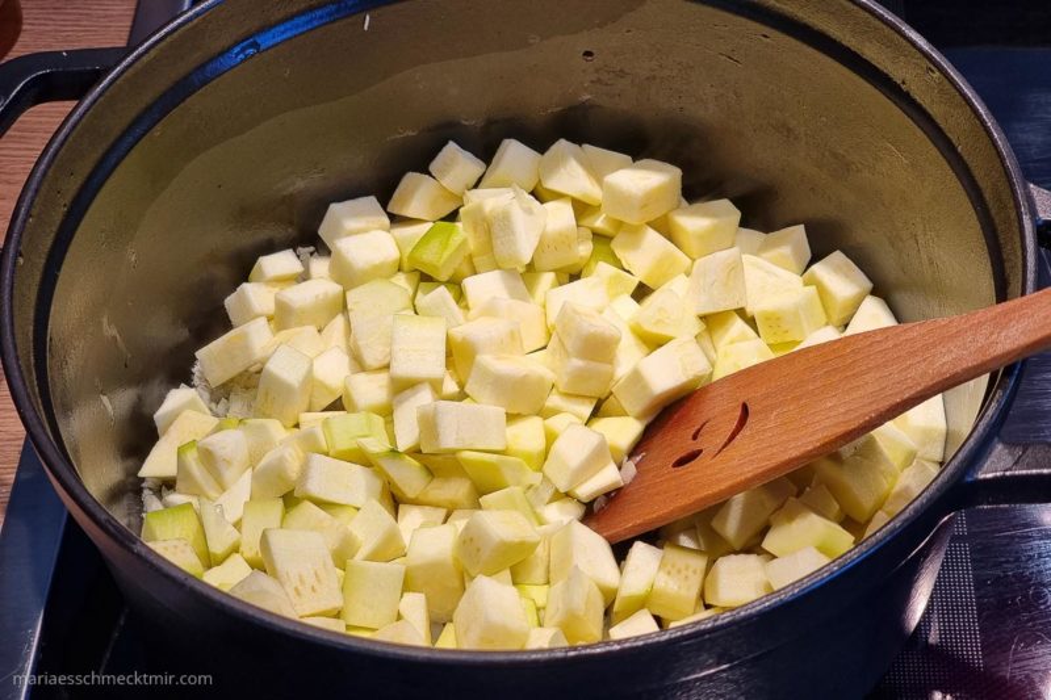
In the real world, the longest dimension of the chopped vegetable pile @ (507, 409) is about 22 centimeters.
